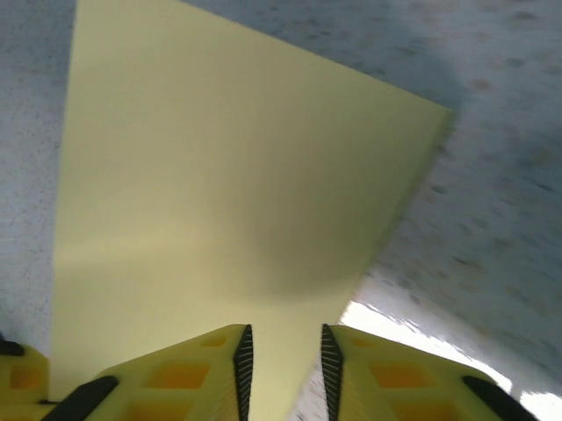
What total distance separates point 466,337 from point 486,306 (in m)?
0.011

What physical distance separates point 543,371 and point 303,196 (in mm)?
83

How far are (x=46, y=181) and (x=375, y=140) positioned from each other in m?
0.269

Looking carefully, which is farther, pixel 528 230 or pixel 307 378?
pixel 307 378

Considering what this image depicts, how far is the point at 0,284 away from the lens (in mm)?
370

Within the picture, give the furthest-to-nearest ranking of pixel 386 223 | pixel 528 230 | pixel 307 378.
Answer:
pixel 307 378
pixel 386 223
pixel 528 230

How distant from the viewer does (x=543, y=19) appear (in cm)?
8.3

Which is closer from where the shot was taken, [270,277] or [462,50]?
[462,50]

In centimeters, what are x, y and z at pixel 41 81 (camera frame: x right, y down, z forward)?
(-17.9, -9.9, 25.3)

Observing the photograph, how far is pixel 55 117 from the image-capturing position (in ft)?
0.806

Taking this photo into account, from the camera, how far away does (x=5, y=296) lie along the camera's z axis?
0.364m

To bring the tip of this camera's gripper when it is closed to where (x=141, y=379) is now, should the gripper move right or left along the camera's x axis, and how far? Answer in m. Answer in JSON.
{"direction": "left", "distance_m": 0.027}

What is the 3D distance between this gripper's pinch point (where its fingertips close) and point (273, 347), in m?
0.046

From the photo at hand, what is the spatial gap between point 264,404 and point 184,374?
8.9 centimetres

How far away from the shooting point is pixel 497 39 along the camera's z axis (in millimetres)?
88

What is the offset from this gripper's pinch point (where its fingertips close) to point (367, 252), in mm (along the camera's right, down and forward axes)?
(27, -22, 23)

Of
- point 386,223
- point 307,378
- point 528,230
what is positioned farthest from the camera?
point 307,378

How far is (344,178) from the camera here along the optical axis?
11.2 cm

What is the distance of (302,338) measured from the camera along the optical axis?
132 mm

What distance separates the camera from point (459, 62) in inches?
3.70

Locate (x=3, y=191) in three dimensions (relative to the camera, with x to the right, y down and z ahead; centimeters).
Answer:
(-27.3, -2.2, 33.2)

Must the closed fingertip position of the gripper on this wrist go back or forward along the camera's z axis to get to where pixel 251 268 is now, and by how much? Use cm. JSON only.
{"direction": "forward", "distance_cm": 3.1}

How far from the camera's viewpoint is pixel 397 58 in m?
0.103

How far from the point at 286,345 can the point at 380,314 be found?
0.133ft

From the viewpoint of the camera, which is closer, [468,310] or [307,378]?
[468,310]

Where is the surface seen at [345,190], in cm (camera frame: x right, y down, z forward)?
(2.1, -0.8, 11.3)

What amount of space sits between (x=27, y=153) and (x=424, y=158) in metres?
0.315
